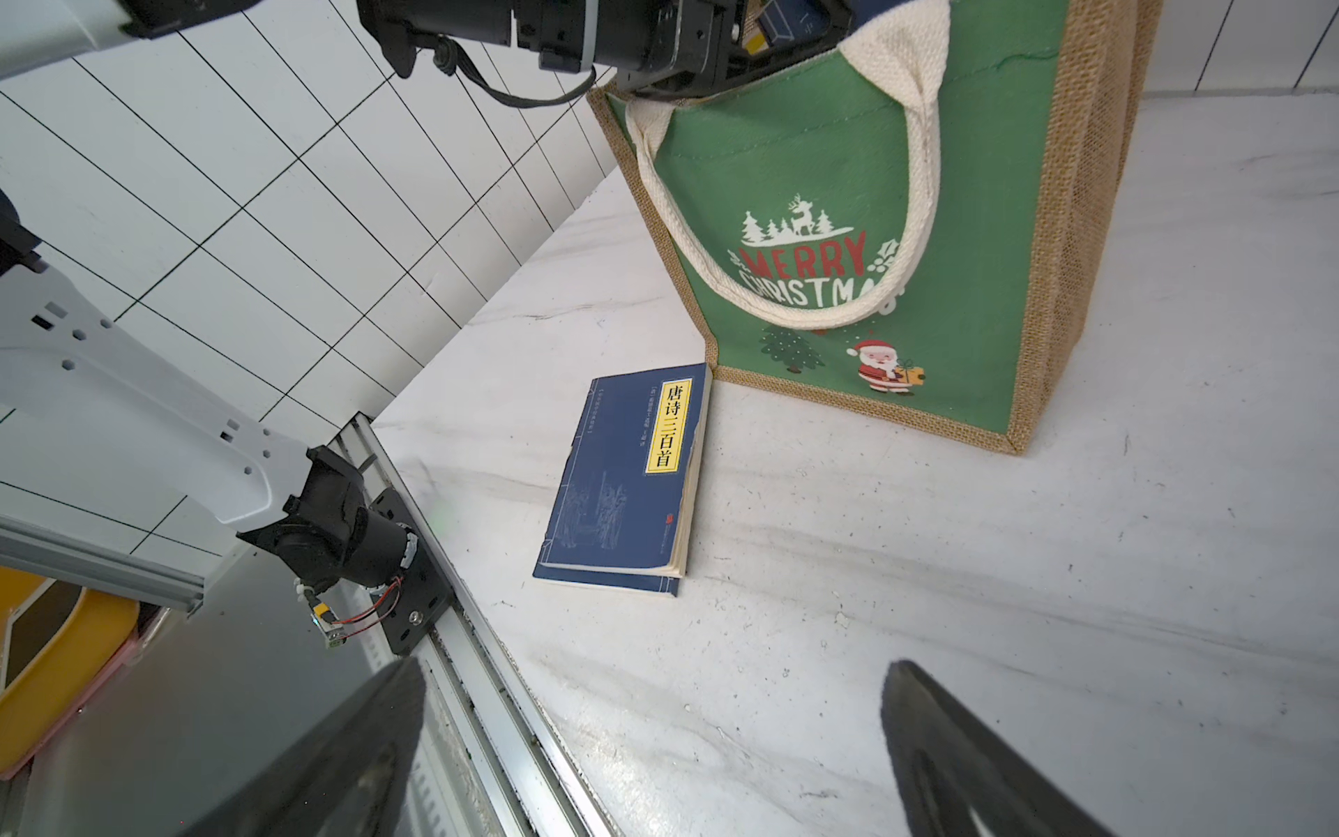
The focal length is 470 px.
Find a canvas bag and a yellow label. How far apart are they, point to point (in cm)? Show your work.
Canvas bag: at (941, 181), depth ≈ 21.7 cm
Yellow label: at (670, 426), depth ≈ 41.3 cm
Gap in the image plane ≈ 16.1 cm
Depth gap = 41.3 - 21.7 = 19.6 cm
Straight-line distance = sqrt(gap in the image plane^2 + depth gap^2) = sqrt(16.1^2 + 19.6^2) = 25.4 cm
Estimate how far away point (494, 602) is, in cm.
42.3
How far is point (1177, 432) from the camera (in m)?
0.28
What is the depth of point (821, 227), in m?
0.25
